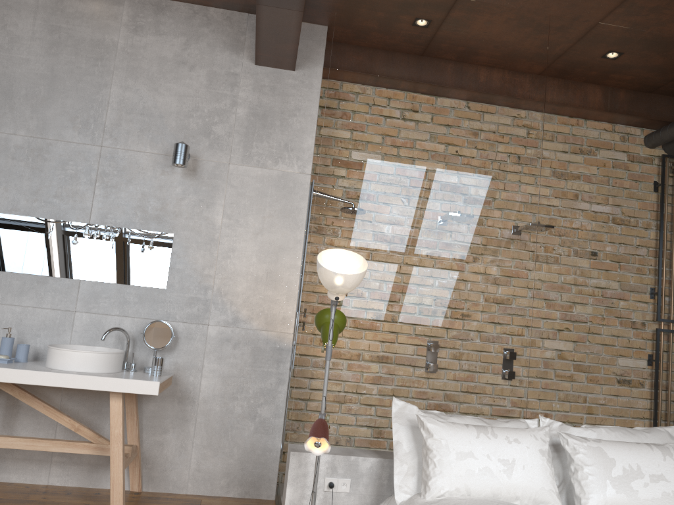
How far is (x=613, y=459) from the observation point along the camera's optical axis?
299 centimetres

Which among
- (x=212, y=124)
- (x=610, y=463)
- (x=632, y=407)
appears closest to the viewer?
(x=610, y=463)

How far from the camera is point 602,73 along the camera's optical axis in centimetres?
386

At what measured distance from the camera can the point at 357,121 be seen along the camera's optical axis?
359cm

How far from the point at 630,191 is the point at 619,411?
140cm

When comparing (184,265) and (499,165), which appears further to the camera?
(184,265)

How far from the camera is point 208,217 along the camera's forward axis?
403cm

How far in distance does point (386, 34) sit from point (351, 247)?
54.3 inches

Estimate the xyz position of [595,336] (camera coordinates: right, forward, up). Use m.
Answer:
(1.61, 3.64, -0.53)

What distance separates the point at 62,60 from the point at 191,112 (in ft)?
3.05

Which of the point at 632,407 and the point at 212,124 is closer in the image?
the point at 632,407

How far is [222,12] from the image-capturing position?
13.8ft

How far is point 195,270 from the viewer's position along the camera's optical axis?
157 inches

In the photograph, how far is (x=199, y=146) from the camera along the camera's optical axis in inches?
161

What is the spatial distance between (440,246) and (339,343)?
85 centimetres

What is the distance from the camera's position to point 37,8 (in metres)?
4.03

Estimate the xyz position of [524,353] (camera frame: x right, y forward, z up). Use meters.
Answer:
(1.14, 3.57, -0.62)

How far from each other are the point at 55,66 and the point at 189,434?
2664mm

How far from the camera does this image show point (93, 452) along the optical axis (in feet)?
11.5

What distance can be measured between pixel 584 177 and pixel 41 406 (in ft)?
12.0

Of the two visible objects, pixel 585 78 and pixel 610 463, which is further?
pixel 585 78

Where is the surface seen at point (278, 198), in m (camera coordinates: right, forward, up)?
(-0.41, 4.11, 0.38)

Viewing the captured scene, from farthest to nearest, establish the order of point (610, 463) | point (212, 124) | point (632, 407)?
1. point (212, 124)
2. point (632, 407)
3. point (610, 463)
